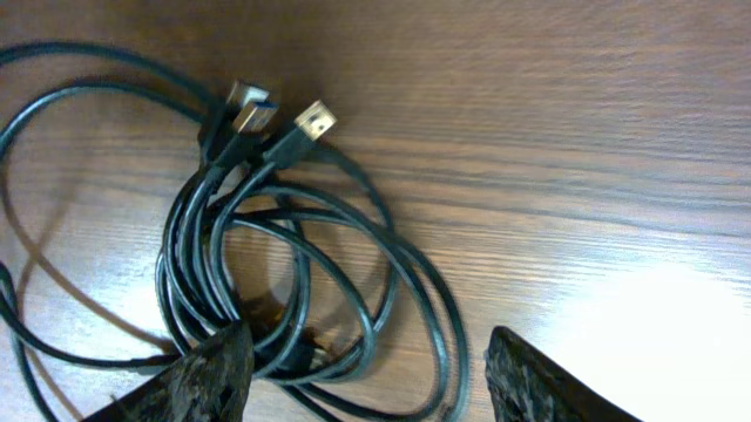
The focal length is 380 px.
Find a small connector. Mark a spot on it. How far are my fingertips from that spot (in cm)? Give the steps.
Where the fingertips would meet: pixel (371, 349), depth ≈ 9.5 cm
Small connector: pixel (317, 118), depth ≈ 15.4 cm
Forward = object depth - fingertip depth = 15.4 - 9.5 = 5.9 cm
Right of the fingertips ≈ -2.2 cm
Down from the fingertips ≈ -7.1 cm
Distance = sqrt(forward^2 + right^2 + down^2) = sqrt(5.9^2 + (-2.2)^2 + (-7.1)^2) = 9.5 cm
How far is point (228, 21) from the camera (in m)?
0.171
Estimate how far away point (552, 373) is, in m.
0.068
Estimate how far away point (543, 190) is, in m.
0.159
